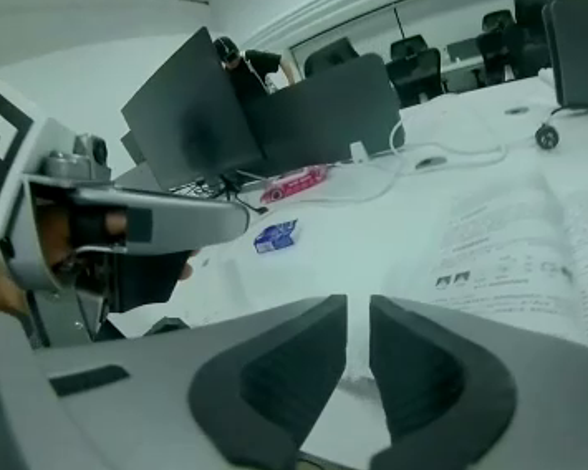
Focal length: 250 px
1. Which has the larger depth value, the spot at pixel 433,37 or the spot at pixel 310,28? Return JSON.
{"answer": "spot at pixel 310,28"}
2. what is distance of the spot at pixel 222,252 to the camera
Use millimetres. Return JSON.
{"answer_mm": 533}
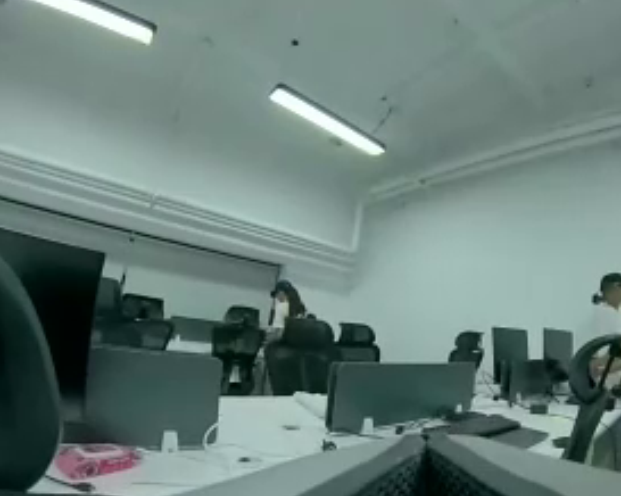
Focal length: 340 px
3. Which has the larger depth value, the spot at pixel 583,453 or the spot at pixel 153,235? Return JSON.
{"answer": "spot at pixel 153,235"}
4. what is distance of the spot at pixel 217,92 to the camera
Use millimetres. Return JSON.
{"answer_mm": 3643}
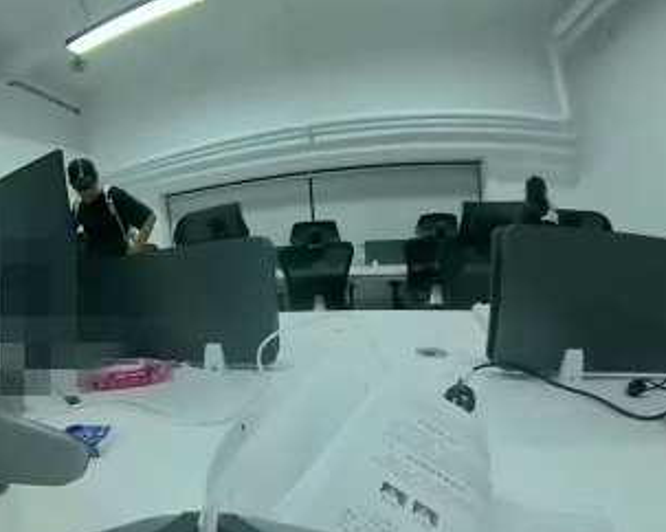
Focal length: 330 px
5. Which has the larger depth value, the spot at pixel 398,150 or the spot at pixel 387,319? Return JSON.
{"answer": "spot at pixel 398,150"}
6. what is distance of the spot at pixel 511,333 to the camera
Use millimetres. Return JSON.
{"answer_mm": 562}
